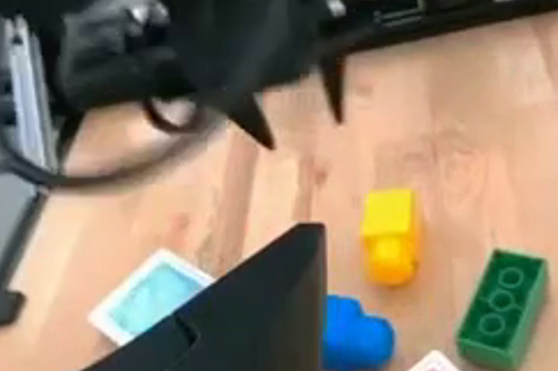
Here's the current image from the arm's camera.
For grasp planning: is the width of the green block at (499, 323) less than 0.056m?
yes

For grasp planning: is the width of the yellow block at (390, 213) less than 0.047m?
yes

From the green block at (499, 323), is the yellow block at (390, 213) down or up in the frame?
up

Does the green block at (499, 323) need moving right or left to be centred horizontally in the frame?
left

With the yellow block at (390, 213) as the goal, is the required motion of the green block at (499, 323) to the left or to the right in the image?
left

